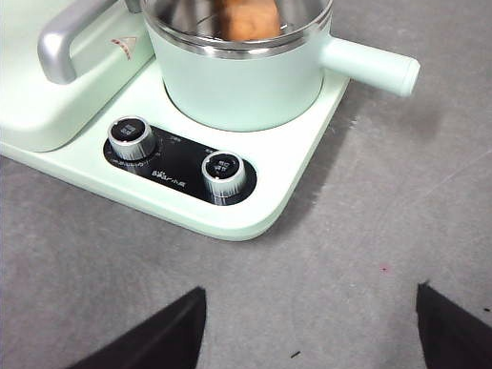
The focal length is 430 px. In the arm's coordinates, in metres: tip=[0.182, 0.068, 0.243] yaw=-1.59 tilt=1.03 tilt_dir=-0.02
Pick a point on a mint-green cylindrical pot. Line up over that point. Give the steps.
Mint-green cylindrical pot: pixel (247, 86)
Where the gripper would land: below the picture
Offset right in the picture ≈ -0.051 m
Offset up in the picture ≈ 0.224 m
Picture right, in the arm's axes = (cos(yaw), sin(yaw)) = (cos(-1.59), sin(-1.59)) = (-0.019, -1.000)
Picture up, in the arm's axes = (-sin(yaw), cos(yaw)) = (1.000, -0.019)
Move = offset right * picture right + offset up * picture up = -0.051 * (-0.019, -1.000) + 0.224 * (1.000, -0.019) = (0.225, 0.047) m
Target = tip + move = (0.182, 0.068) + (0.225, 0.047) = (0.407, 0.115) m
Length of the move = sqrt(0.225^2 + 0.047^2) = 0.230 m
Lined up before the move (within 0.02 m)? 0.230 >= 0.02, so no
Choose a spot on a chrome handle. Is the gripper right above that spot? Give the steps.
Chrome handle: pixel (60, 31)
Where the gripper would land: below the picture
Offset right in the picture ≈ -0.196 m
Offset up in the picture ≈ 0.252 m
Picture right, in the arm's axes = (cos(yaw), sin(yaw)) = (cos(-1.59), sin(-1.59)) = (-0.019, -1.000)
Picture up, in the arm's axes = (-sin(yaw), cos(yaw)) = (1.000, -0.019)
Move = offset right * picture right + offset up * picture up = -0.196 * (-0.019, -1.000) + 0.252 * (1.000, -0.019) = (0.256, 0.191) m
Target = tip + move = (0.182, 0.068) + (0.256, 0.191) = (0.438, 0.259) m
Length of the move = sqrt(0.256^2 + 0.191^2) = 0.319 m
Lined up (within 0.02 m)? 0.319 >= 0.02, so no
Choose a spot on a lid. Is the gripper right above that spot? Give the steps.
Lid: pixel (200, 10)
Where the gripper would land: below the picture
Offset right in the picture ≈ -0.101 m
Offset up in the picture ≈ 0.321 m
Picture right, in the arm's axes = (cos(yaw), sin(yaw)) = (cos(-1.59), sin(-1.59)) = (-0.019, -1.000)
Picture up, in the arm's axes = (-sin(yaw), cos(yaw)) = (1.000, -0.019)
Move = offset right * picture right + offset up * picture up = -0.101 * (-0.019, -1.000) + 0.321 * (1.000, -0.019) = (0.323, 0.095) m
Target = tip + move = (0.182, 0.068) + (0.323, 0.095) = (0.505, 0.163) m
Length of the move = sqrt(0.323^2 + 0.095^2) = 0.337 m
Lined up (within 0.02 m)? 0.337 >= 0.02, so no
